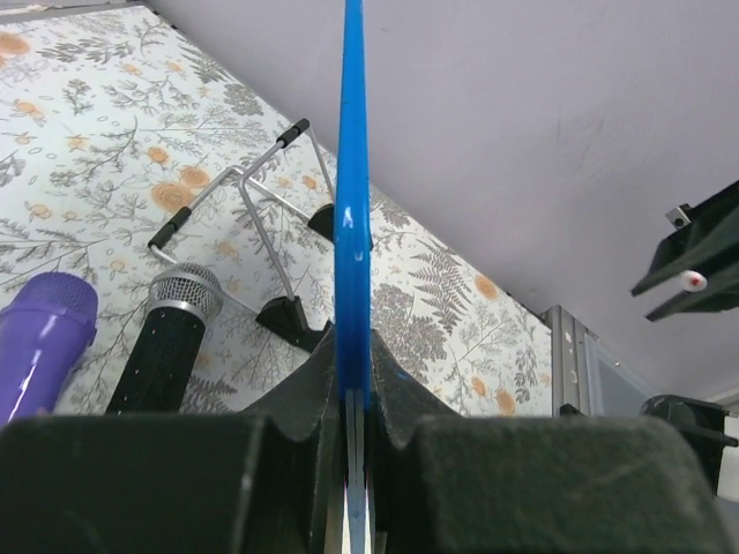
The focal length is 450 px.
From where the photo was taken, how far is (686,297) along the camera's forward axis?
25.1 cm

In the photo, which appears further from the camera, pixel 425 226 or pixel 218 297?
pixel 425 226

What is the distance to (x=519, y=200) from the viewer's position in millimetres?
616

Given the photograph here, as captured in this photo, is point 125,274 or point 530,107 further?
point 530,107

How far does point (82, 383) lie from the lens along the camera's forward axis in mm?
281

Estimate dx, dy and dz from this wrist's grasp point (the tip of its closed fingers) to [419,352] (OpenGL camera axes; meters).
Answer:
(0.063, -0.056, -0.321)

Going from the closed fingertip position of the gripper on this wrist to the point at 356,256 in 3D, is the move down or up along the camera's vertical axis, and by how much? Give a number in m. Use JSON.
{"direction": "up", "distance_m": 0.022}

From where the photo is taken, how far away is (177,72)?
1.737 feet

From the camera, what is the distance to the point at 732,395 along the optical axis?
683 mm

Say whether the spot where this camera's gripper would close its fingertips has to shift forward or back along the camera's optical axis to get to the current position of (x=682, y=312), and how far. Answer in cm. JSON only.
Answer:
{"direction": "forward", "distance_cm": 11.0}

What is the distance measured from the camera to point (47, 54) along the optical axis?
0.432 m

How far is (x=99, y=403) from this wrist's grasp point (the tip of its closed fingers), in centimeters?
21.6

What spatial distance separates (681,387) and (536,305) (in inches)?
10.73

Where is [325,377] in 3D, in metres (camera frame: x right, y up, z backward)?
(-0.008, -0.021, -0.099)

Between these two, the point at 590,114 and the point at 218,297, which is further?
the point at 590,114

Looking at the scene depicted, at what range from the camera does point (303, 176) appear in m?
0.542

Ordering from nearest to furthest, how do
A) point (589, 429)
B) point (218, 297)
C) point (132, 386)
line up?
point (589, 429) → point (132, 386) → point (218, 297)

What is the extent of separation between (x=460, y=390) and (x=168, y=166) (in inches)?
14.42

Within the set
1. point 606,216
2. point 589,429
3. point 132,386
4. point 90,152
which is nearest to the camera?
point 589,429

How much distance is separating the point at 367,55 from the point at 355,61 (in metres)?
0.517

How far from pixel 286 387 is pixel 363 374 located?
1.8 cm

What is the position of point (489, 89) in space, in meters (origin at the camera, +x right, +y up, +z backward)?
(0.156, 0.233, -0.547)

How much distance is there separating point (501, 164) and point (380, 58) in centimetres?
20.7

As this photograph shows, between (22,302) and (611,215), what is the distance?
62.9 cm

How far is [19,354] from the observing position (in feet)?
0.779

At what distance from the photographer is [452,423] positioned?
0.122 feet

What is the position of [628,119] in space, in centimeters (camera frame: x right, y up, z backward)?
(31.1, 18.8, -52.0)
